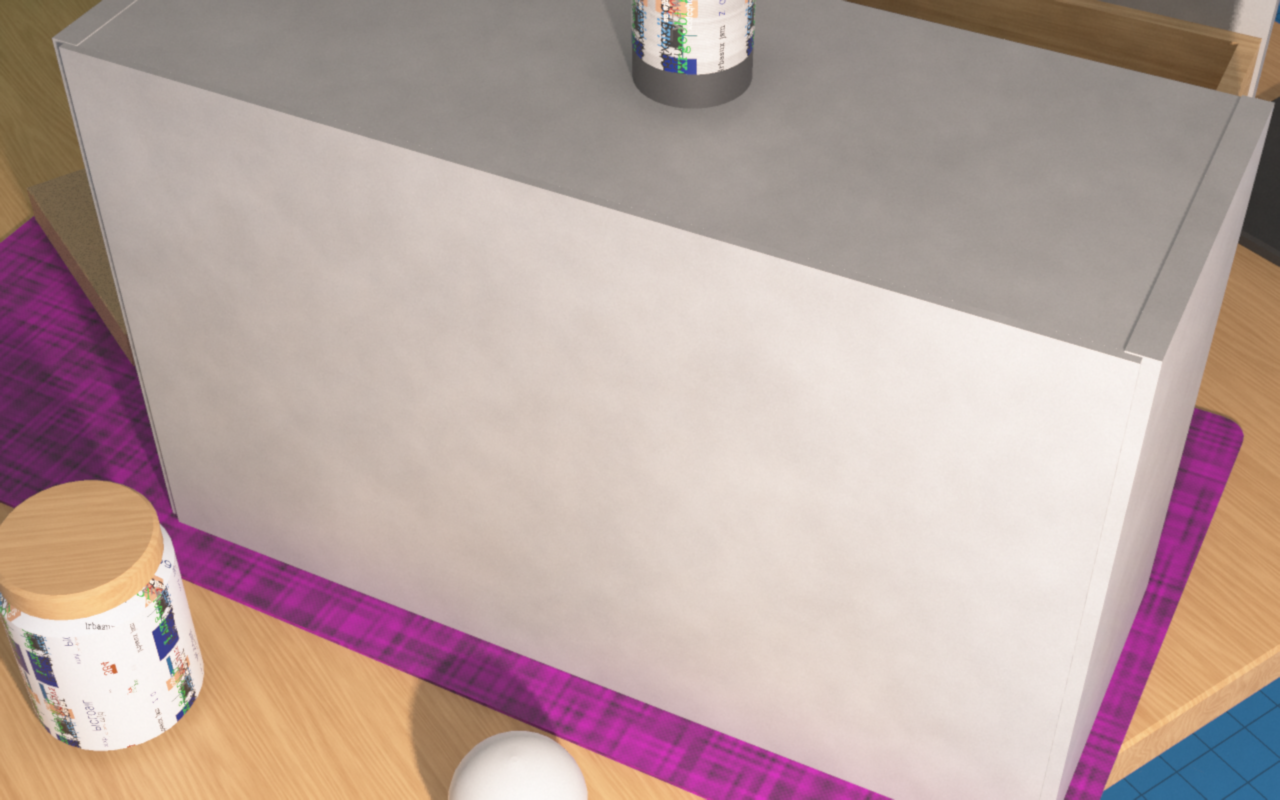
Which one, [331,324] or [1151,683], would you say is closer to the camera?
[331,324]

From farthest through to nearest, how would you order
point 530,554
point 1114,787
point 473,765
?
point 1114,787, point 530,554, point 473,765

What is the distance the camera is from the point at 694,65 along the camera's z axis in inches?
26.85

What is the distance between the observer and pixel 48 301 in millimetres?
1036

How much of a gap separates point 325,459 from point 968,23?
0.35 m

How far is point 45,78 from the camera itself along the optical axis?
120.6 centimetres

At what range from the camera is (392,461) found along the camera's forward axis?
2.627ft

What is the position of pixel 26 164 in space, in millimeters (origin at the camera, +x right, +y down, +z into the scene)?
(-373, -143, 1136)

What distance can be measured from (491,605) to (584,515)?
0.310ft

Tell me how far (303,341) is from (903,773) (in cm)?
30.7

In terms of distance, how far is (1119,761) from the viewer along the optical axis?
816 mm

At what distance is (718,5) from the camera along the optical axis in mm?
667

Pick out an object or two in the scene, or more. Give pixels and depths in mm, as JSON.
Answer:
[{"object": "jar", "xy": [98, 615], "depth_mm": 758}]

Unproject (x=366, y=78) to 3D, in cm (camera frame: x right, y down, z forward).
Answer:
(-10.4, -12.2, 71.1)

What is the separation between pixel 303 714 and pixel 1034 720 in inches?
12.62

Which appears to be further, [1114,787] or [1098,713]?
[1114,787]

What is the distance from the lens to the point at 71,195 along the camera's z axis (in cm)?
106.9

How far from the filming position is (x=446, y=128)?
0.69 meters
